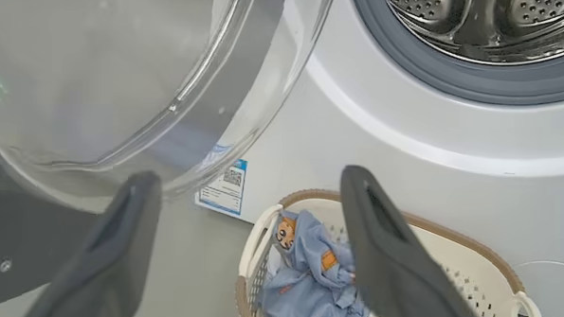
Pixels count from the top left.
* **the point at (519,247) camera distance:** 564 millimetres
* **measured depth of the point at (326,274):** 488 millimetres
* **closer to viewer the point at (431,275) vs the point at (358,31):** The point at (431,275)
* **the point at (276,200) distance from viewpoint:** 630 millimetres
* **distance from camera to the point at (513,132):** 496 millimetres
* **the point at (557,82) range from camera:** 452 millimetres
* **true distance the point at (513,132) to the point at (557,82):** 68 millimetres
